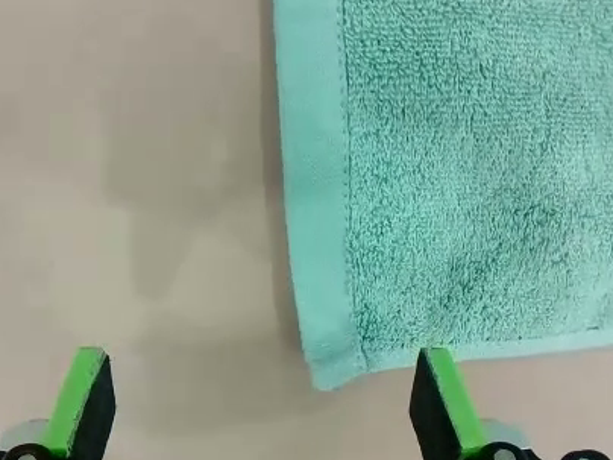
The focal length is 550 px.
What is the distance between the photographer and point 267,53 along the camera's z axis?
136 mm

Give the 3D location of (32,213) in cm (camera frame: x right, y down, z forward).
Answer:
(-8.1, -0.5, 14.9)

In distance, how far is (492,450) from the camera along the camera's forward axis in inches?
3.77

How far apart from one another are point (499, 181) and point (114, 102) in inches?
4.29

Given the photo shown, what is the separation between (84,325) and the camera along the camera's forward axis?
16.4cm

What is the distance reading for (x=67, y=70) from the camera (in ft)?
0.438

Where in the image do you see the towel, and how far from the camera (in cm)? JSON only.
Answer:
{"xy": [515, 88], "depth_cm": 14.1}

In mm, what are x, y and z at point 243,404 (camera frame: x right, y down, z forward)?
(-20, 59, 178)

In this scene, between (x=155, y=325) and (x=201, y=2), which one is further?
(x=155, y=325)

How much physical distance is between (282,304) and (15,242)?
0.276 feet

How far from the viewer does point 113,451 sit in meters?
0.185

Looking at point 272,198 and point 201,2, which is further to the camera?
point 272,198

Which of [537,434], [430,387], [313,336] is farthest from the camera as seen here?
[537,434]

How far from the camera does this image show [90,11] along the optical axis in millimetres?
128

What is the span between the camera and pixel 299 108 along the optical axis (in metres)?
0.141

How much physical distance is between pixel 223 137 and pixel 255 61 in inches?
0.86

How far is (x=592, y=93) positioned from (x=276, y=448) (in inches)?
6.13

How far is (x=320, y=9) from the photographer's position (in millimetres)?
132
